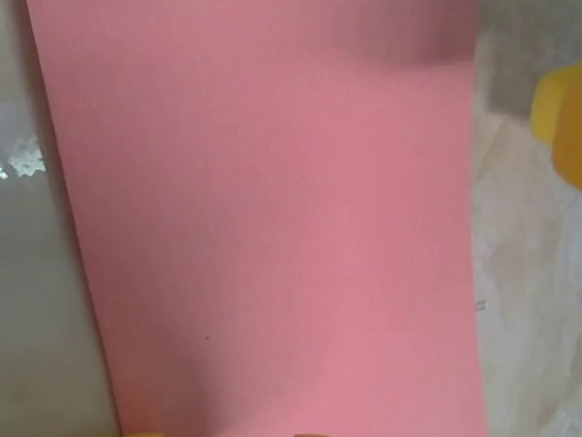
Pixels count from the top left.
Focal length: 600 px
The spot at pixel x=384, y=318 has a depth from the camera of 13 centimeters.
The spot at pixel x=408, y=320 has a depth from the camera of 14 centimeters.
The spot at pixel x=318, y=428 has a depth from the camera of 12 centimeters.
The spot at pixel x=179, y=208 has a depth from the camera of 9 centimeters.
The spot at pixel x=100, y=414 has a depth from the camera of 8 centimeters.
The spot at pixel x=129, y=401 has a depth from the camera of 9 centimeters.
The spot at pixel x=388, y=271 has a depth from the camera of 13 centimeters.
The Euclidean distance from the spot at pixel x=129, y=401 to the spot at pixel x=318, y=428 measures 4 centimeters.
